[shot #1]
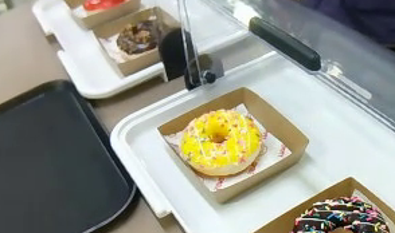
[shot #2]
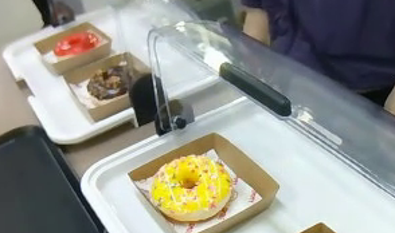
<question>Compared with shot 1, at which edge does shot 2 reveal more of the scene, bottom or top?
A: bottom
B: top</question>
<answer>B</answer>
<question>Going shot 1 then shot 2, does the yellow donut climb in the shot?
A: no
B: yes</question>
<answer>A</answer>
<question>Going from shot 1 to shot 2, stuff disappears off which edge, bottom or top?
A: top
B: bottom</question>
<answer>B</answer>
